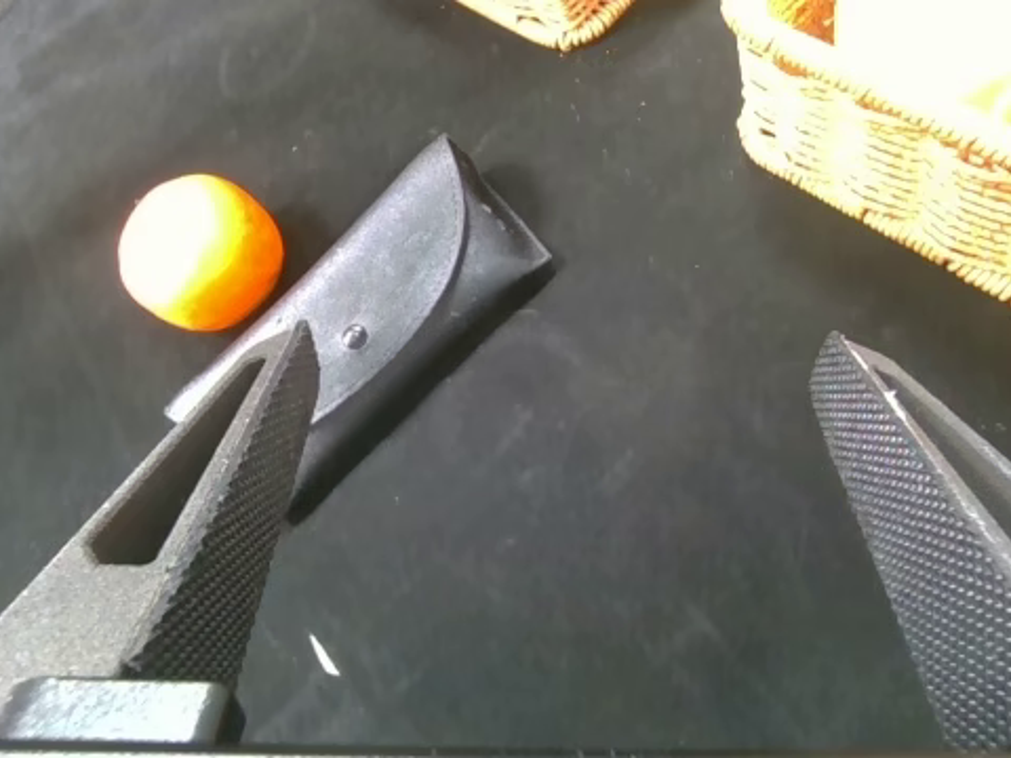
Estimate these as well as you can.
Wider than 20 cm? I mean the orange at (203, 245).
No

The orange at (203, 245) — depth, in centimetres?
31.1 cm

